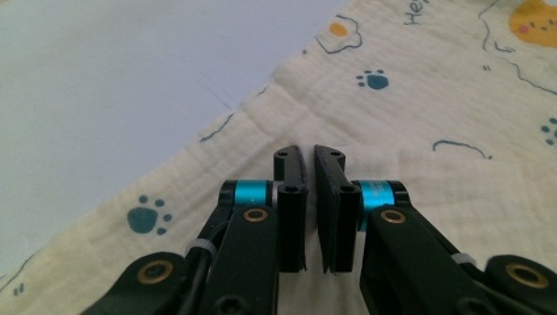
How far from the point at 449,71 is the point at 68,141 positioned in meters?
0.187

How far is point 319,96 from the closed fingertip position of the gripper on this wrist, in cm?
4.6

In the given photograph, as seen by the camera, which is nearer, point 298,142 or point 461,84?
point 298,142

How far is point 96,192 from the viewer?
117 millimetres

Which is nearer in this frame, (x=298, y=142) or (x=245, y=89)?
(x=298, y=142)

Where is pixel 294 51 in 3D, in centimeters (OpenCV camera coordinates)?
(0.9, -5.7, 15.2)

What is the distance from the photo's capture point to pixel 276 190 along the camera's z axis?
0.079 meters

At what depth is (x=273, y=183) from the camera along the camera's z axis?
3.23 inches

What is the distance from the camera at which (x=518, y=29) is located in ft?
0.518

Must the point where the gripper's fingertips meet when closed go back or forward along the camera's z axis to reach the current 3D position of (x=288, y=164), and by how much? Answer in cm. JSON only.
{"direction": "back", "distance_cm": 2.5}

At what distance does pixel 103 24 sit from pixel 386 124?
167 millimetres

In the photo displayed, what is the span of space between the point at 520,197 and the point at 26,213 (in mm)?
183

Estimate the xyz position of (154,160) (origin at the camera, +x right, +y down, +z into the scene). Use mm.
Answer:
(-54, 1, 123)

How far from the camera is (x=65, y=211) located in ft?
0.372

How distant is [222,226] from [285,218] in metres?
0.017

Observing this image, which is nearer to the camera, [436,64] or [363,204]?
[363,204]

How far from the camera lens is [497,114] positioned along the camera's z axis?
132 mm

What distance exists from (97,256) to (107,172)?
0.044 metres

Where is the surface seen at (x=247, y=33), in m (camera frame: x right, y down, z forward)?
(-0.017, -0.070, 0.159)

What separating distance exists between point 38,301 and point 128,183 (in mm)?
48

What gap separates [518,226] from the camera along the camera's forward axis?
9.1 cm

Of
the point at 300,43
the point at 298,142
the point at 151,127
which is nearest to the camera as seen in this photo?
the point at 298,142

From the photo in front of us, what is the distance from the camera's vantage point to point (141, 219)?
104mm

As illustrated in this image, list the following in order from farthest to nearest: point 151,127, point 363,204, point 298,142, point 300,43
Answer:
1. point 300,43
2. point 151,127
3. point 298,142
4. point 363,204

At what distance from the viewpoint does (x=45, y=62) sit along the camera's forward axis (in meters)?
0.152

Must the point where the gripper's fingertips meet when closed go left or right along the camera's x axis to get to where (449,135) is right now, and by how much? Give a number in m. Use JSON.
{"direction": "right", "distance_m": 0.057}

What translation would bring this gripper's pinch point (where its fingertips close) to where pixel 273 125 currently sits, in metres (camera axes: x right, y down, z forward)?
(-0.012, -0.021, 0.010)
